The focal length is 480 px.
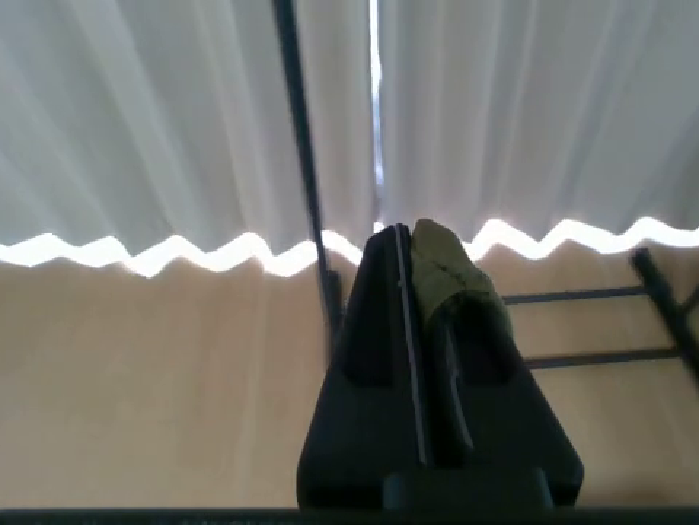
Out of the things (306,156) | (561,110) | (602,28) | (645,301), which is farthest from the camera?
(645,301)

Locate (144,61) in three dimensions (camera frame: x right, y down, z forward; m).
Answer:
(-0.339, -0.335, 0.799)

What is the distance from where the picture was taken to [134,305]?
1129 mm

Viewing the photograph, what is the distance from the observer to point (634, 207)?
1048 mm

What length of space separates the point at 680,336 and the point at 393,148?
71.0 cm

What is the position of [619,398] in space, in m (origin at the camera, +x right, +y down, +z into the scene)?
(0.528, 0.266, 0.891)

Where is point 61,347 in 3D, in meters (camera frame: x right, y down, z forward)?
(-0.636, 0.188, 1.075)

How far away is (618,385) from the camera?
905 mm

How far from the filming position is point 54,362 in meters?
1.052

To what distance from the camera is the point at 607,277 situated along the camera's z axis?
1068mm

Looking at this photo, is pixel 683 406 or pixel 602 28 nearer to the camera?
pixel 602 28

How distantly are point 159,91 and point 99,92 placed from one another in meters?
0.125

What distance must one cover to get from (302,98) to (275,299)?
0.643 m

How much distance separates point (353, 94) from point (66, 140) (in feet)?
1.846

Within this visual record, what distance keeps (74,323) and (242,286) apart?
1.271ft

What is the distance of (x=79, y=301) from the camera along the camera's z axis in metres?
1.151

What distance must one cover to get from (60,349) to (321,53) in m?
0.849

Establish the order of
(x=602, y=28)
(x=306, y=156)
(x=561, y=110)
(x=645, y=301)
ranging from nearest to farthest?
1. (x=306, y=156)
2. (x=602, y=28)
3. (x=561, y=110)
4. (x=645, y=301)

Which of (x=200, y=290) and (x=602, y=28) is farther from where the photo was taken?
(x=200, y=290)

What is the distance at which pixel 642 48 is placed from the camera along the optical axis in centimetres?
78.8

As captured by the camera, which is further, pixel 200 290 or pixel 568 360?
pixel 200 290

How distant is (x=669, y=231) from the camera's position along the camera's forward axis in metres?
1.103

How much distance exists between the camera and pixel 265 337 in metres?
1.044
